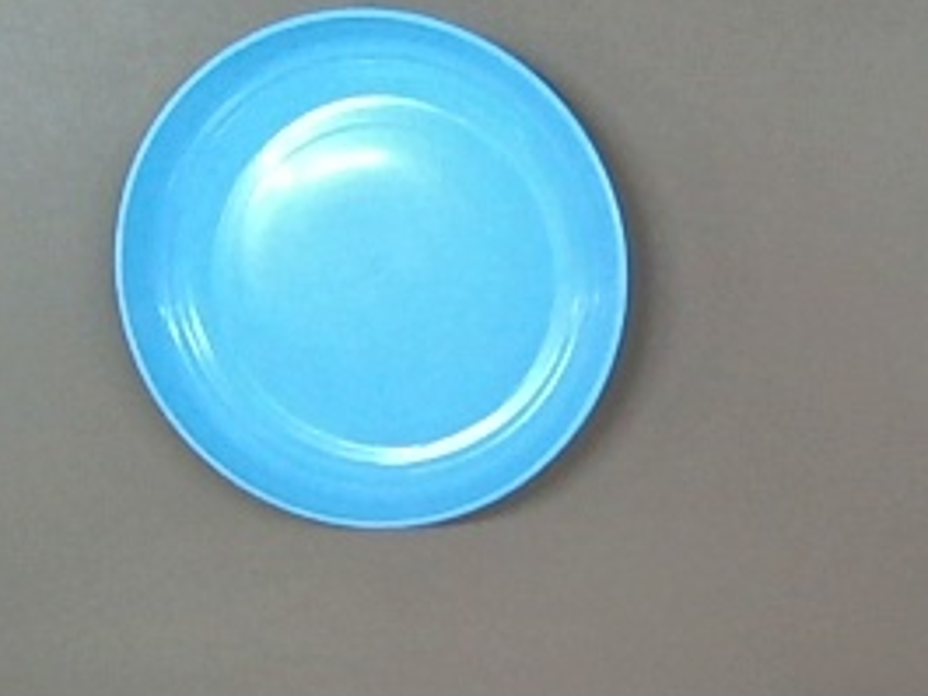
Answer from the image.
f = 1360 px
**How wide does the blue plate @ column 372, row 271 measure?
1) 8 in
2) 4 in**
1)

**Distance of the blue plate @ column 372, row 271 from the lens?
1) 43 in
2) 21 in**
2)

